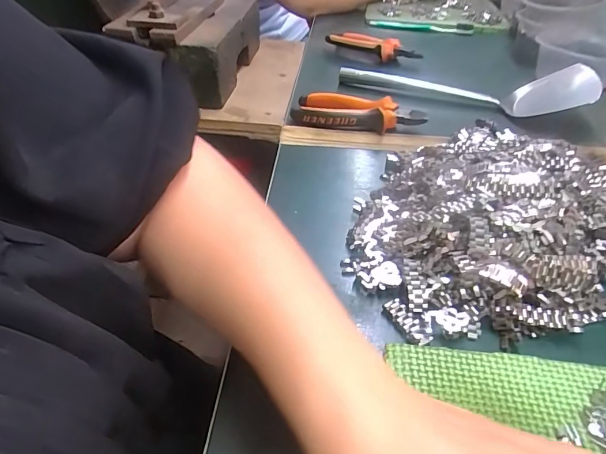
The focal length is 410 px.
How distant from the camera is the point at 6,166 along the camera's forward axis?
0.17m

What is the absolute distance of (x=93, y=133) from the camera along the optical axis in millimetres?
201

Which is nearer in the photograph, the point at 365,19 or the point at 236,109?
the point at 236,109

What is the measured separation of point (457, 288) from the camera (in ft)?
0.94

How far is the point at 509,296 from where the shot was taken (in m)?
0.27

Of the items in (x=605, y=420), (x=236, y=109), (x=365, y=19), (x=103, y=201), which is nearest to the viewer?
(x=103, y=201)

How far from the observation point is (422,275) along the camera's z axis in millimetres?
291

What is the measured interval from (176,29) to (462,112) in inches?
14.77

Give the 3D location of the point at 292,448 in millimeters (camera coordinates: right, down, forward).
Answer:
(-6, 116, 216)

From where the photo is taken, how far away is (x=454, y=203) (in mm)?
317

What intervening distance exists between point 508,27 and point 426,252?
69.8cm

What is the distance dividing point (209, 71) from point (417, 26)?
0.50m

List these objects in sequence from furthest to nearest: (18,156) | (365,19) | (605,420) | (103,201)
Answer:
(365,19), (605,420), (103,201), (18,156)

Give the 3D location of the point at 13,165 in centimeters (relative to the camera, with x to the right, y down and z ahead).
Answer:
(-12.1, -2.6, 17.3)

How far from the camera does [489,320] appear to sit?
0.28 metres

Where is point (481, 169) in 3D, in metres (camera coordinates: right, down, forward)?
(0.155, -0.050, 0.358)

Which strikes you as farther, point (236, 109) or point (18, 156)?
point (236, 109)

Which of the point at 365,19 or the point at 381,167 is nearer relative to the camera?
the point at 381,167

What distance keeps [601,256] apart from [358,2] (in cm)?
88.0

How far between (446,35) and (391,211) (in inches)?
22.97

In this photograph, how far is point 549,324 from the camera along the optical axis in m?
0.27

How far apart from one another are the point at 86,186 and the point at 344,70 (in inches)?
17.51

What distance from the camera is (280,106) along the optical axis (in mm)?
550
